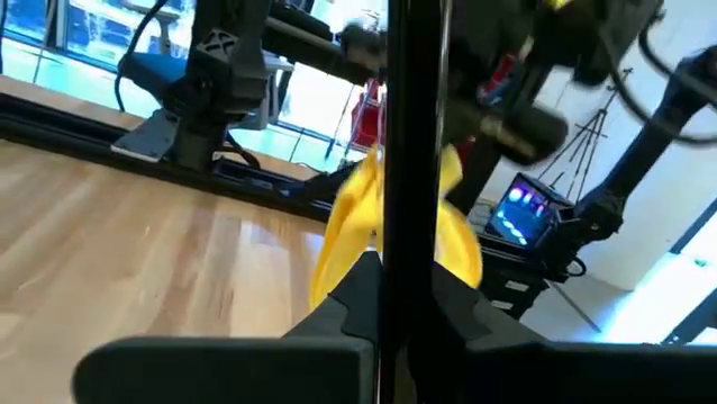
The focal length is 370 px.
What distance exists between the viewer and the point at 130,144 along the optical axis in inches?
16.01

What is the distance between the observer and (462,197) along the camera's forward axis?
21.84 inches

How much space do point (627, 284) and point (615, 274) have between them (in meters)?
0.135

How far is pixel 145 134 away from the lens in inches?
16.88

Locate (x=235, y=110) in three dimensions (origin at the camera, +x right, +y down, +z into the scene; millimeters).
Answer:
(-140, -104, 417)

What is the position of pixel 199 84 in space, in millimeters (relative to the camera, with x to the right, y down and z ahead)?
(-171, -126, 394)

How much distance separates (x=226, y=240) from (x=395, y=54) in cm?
35.2

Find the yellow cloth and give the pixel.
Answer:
[359,230]

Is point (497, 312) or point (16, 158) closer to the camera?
point (497, 312)

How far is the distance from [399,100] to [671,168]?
10.731 feet

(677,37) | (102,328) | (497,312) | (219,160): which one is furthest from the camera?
(677,37)

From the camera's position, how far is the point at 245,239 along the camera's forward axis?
391mm

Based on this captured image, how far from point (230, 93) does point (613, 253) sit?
3.132m

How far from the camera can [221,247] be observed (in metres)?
0.365

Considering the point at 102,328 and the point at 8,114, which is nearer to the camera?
the point at 102,328

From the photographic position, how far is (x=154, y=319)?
0.879 feet

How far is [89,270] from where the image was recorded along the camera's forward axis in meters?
0.280

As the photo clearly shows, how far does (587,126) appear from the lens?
270.2cm
